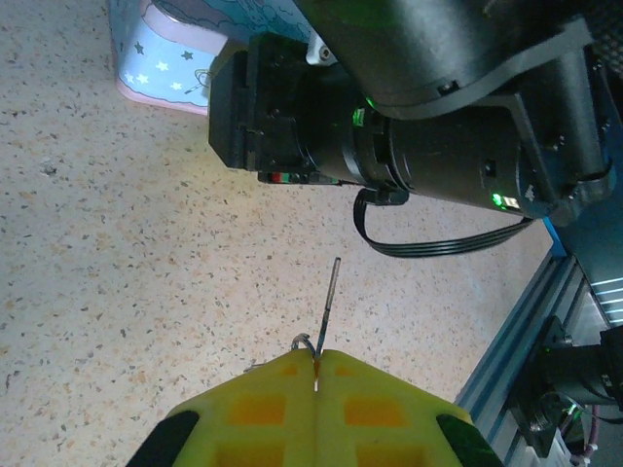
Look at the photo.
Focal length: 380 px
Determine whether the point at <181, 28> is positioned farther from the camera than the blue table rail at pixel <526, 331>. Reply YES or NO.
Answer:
NO
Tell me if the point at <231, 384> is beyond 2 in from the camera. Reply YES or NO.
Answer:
YES
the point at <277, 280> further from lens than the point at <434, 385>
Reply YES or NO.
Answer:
NO
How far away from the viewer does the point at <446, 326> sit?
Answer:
The point at <446, 326> sits about 14.4 in away.
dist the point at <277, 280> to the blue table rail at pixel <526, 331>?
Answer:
~14.4 in
